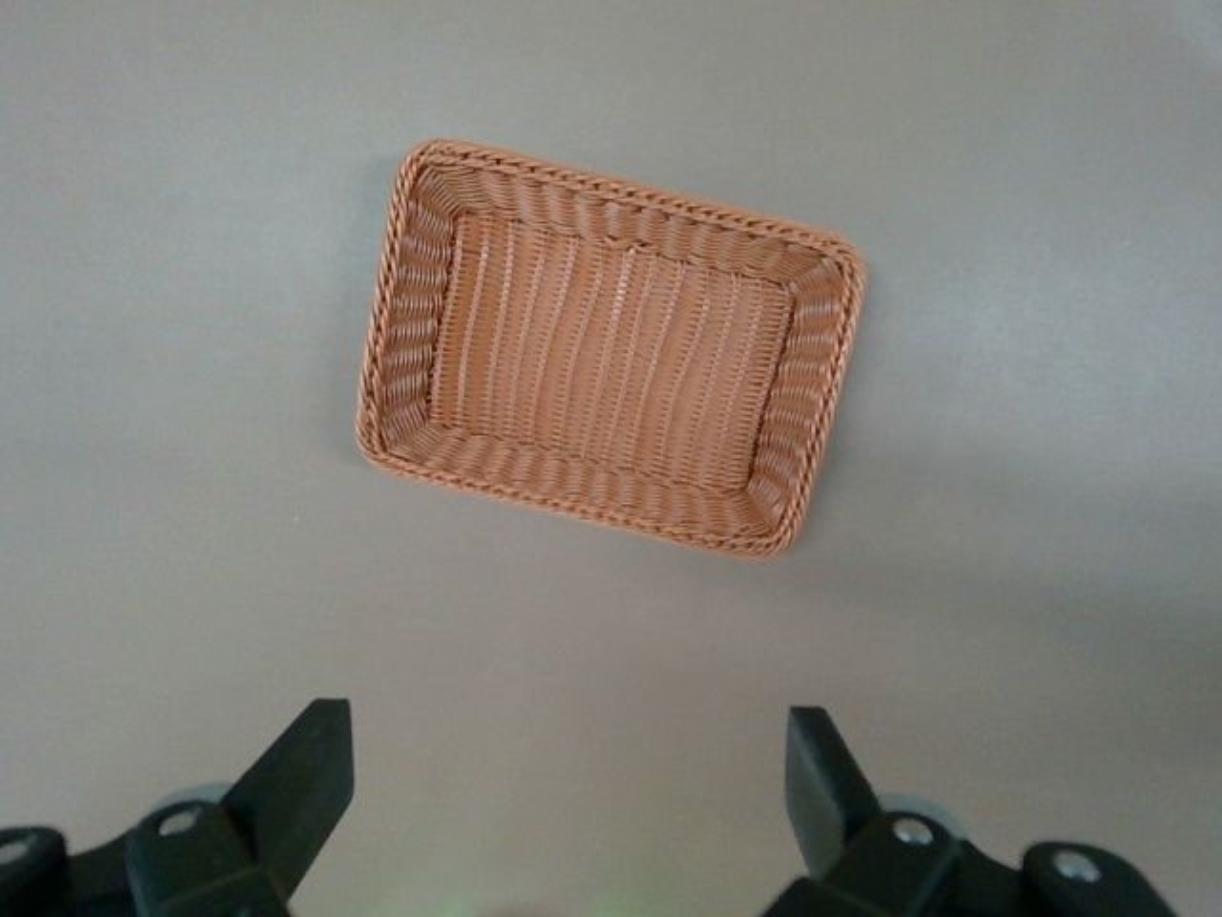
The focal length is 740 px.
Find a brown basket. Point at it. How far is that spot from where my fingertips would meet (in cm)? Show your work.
Where the fingertips would meet: at (570, 746), depth ~ 16.4 cm
Brown basket: at (600, 348), depth ~ 59.8 cm
Forward = object depth - fingertip depth = 59.8 - 16.4 = 43.4 cm
Right of the fingertips ~ -0.3 cm
Down from the fingertips ~ -15.8 cm
Total distance = sqrt(forward**2 + right**2 + down**2) = sqrt(43.4**2 + (-0.3)**2 + (-15.8)**2) = 46.2 cm
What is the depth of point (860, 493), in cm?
62.0
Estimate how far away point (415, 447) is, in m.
0.579
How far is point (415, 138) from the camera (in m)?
0.575
